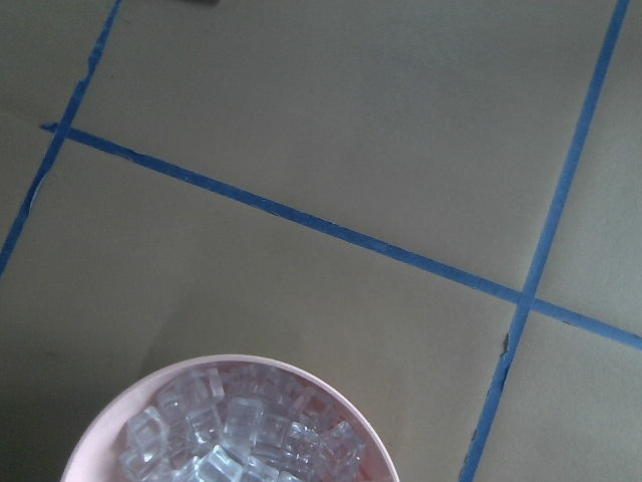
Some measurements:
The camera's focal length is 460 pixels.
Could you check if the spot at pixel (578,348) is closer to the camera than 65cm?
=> yep
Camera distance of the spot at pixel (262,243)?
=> roughly 37.5cm
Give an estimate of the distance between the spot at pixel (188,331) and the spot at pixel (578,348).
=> roughly 30.6cm
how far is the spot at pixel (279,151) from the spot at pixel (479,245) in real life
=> roughly 18.0cm
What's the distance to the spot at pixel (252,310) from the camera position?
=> roughly 36.9cm
